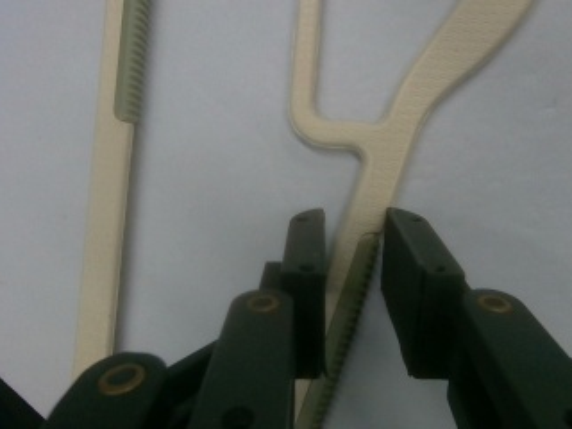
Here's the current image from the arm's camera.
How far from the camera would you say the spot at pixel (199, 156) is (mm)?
121 mm.

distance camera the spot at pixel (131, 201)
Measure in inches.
5 in.

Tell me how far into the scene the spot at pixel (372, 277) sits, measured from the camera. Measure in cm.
9 cm.

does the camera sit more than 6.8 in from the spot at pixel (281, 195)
No.

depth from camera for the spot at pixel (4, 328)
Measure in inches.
5 in.

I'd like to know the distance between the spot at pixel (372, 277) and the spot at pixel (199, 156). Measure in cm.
6 cm.

